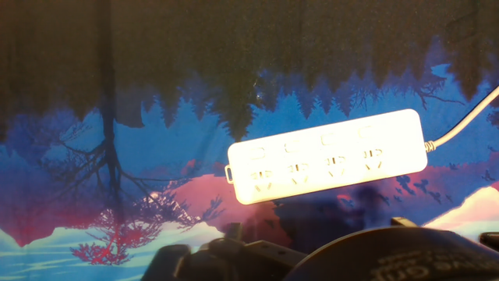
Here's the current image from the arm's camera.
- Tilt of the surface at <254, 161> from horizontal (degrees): 5
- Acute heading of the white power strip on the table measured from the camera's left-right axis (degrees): 11
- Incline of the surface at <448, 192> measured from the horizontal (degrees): 0
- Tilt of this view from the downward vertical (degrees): 2
